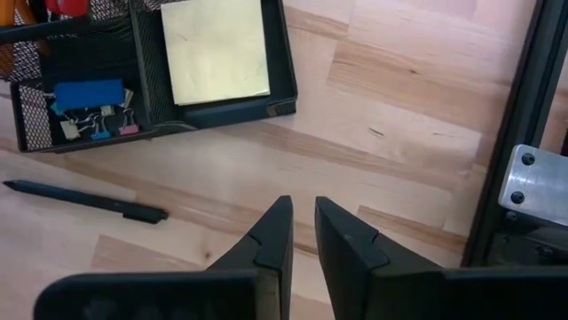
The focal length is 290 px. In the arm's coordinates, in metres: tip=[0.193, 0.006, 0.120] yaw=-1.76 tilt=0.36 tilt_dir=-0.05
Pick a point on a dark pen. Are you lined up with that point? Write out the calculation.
Dark pen: pixel (135, 212)
Where the gripper would land: (303, 180)
Gap right in the image: about -0.141 m
Gap up in the image: about -0.027 m
Image right, in the arm's axes = (cos(yaw), sin(yaw)) = (cos(-1.76), sin(-1.76)) = (-0.188, -0.982)
Image up, in the arm's axes = (-sin(yaw), cos(yaw)) = (0.982, -0.188)
Move = gap right * image right + gap up * image up = -0.141 * (-0.188, -0.982) + (-0.027) * (0.982, -0.188) = (0.000, 0.144) m
Target = tip + move = (0.193, 0.006) + (0.000, 0.144) = (0.193, 0.150) m
Length of the move = sqrt(0.000^2 + 0.144^2) = 0.144 m
Lined up (within 0.02 m)? 0.144 >= 0.02, so no
